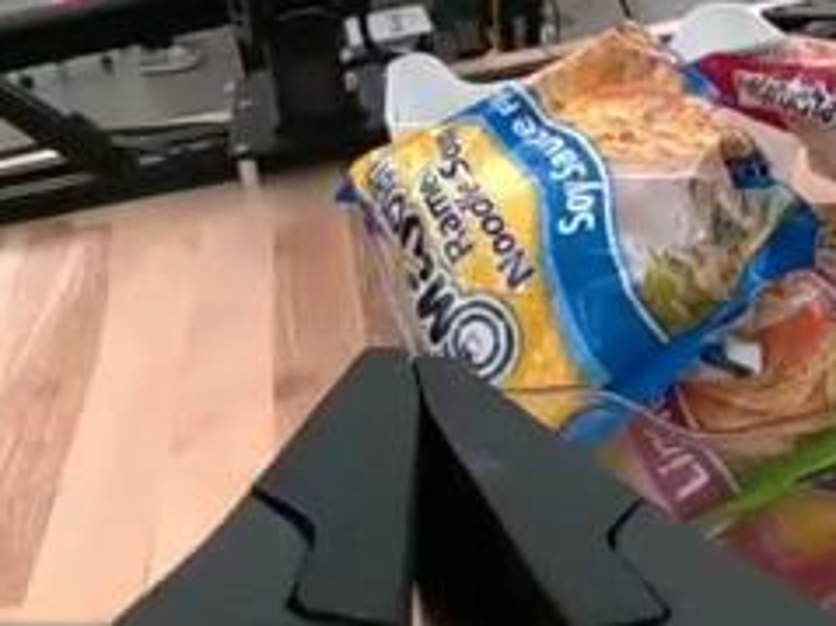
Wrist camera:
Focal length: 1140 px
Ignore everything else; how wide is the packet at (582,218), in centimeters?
About 9.7 centimeters, judging by the image.
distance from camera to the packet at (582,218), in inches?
About 11.1 inches from the camera.
